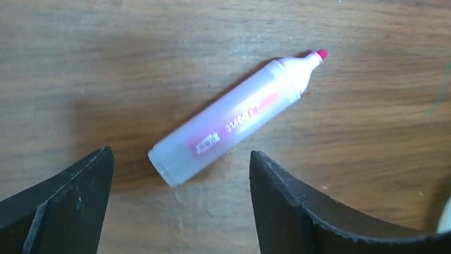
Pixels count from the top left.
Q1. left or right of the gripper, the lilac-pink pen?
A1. right

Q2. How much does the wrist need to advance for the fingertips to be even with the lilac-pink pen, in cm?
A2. 2.0

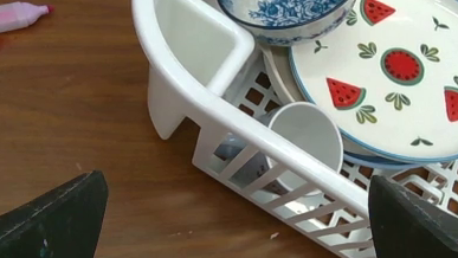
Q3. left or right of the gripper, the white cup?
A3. right

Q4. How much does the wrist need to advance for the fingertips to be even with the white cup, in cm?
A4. 13.8

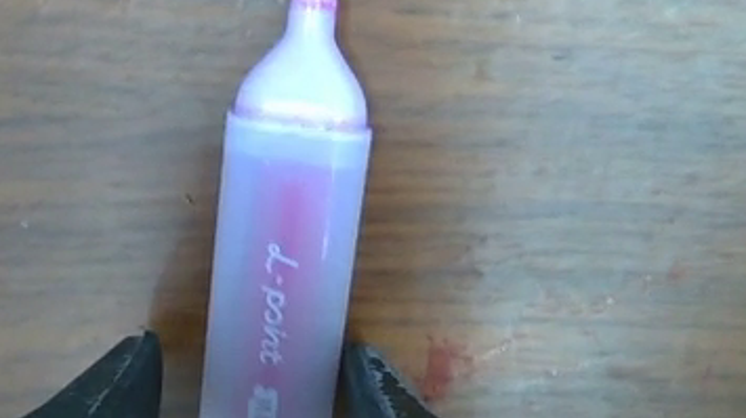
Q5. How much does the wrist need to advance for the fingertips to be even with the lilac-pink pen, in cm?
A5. 0.8

